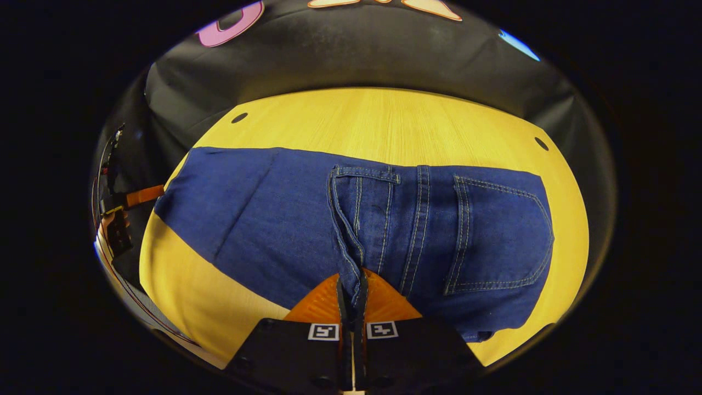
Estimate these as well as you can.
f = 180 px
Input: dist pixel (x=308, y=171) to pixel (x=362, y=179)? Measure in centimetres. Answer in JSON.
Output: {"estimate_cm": 8.2}
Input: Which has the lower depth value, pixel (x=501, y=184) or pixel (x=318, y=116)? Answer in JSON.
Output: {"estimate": "pixel (x=501, y=184)"}
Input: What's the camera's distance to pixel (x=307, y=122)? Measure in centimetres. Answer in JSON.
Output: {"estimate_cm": 32.5}
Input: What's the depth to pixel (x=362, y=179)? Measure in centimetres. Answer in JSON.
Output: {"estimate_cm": 19.6}
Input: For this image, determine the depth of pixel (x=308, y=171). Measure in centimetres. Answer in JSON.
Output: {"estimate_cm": 23.2}
